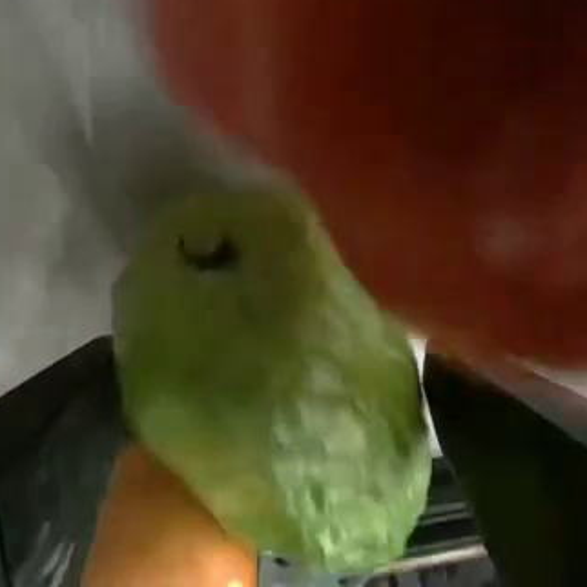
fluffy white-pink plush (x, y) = not in view
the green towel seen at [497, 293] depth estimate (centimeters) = green towel not found
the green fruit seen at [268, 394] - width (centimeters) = 4.3
